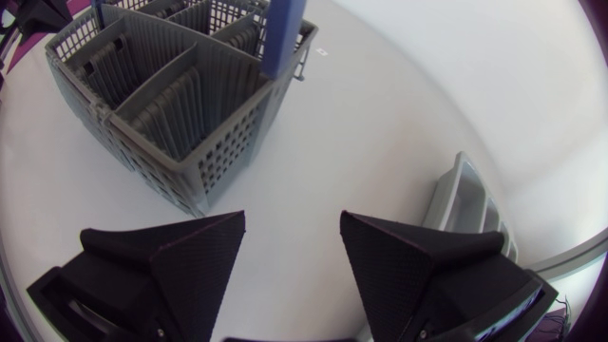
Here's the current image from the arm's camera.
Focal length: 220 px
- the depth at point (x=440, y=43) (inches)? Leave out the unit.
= 15.1
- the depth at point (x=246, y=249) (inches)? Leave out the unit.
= 6.9
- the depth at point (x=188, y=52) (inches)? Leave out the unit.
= 4.7
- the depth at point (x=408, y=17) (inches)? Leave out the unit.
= 15.6
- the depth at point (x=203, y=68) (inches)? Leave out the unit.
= 5.2
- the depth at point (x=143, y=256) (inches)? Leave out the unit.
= 1.6
